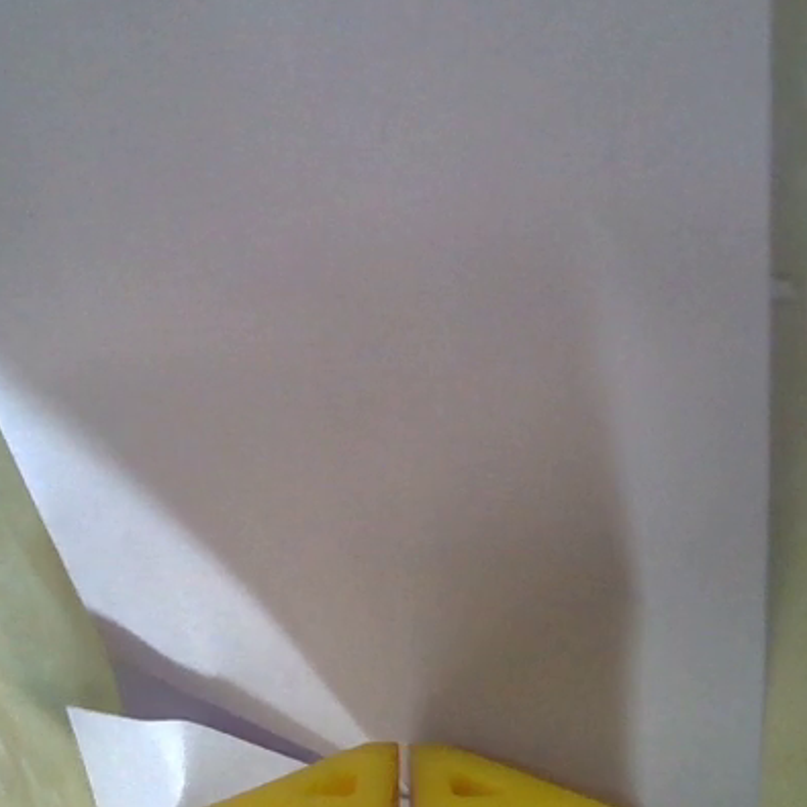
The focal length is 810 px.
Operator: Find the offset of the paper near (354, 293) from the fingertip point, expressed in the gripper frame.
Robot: Left by 0.6 centimetres, up by 5.2 centimetres and forward by 2.3 centimetres
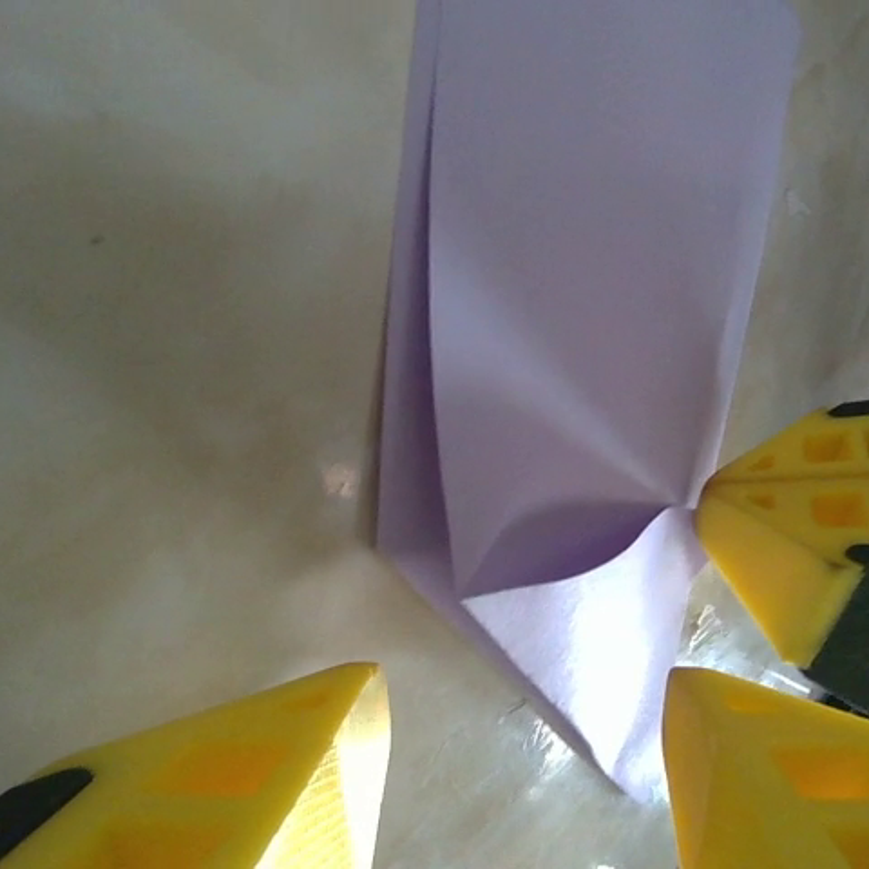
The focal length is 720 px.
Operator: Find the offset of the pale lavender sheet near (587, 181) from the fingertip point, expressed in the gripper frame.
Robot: Right by 1.0 centimetres, up by 5.9 centimetres and forward by 5.4 centimetres
